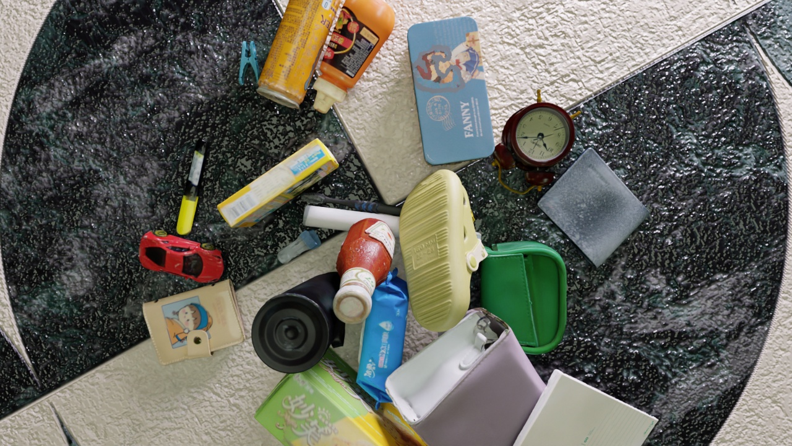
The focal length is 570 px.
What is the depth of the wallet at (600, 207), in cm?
69.1
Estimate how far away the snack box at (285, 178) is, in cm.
67.6
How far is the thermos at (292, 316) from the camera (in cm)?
59.7
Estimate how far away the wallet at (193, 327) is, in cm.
71.3
